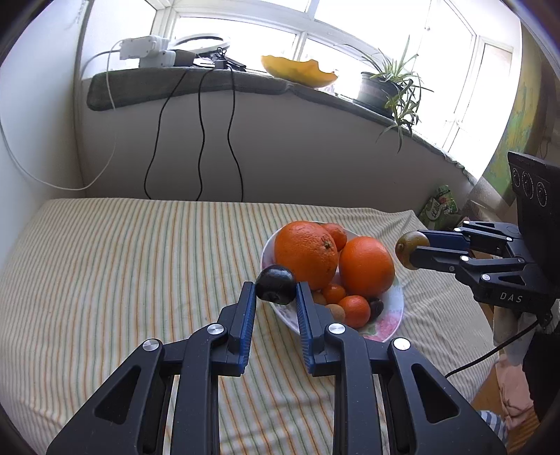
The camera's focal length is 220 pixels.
Is the dark plum near (275, 288) less broad than 1 cm?
No
Is the striped cloth near (122, 266) positioned on the right or on the left of the dark plum near (275, 288), as seen in the image?
left
hey, quick one: if someone slid the striped cloth near (122, 266) over to the dark plum near (275, 288), would it be getting closer to the camera or farther from it?
closer
